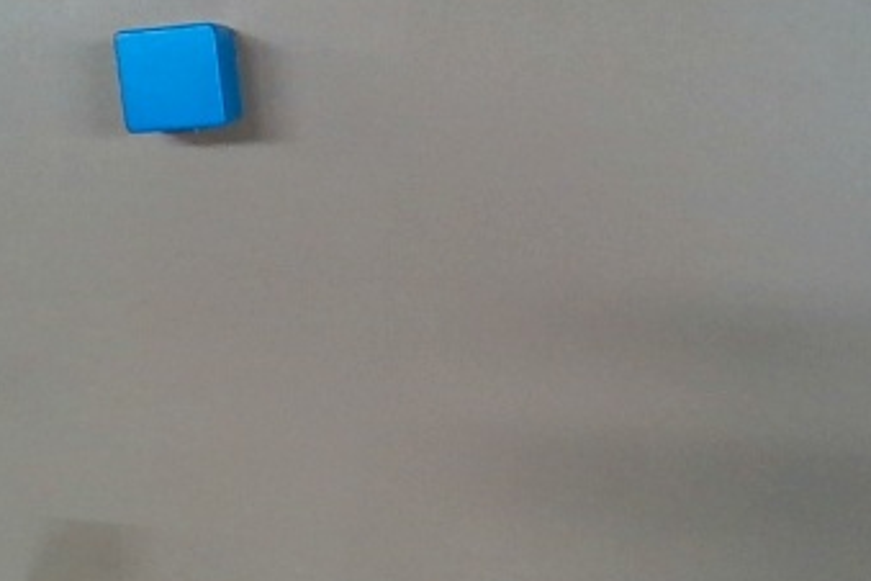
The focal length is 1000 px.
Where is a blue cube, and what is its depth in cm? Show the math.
Position in the image: (178, 78)
Edges: (174, 24), (184, 132)
Size in the image = sqrt((184 - 174)^2 + (132 - 24)^2) = 108 px
Real size ≈ 5.1 cm
Depth = focal length * real size / size in the image = 1000 * 5.1 / 108 = 47.2 cm
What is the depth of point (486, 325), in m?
0.544
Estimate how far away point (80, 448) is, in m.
0.570
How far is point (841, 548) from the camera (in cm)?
56.0
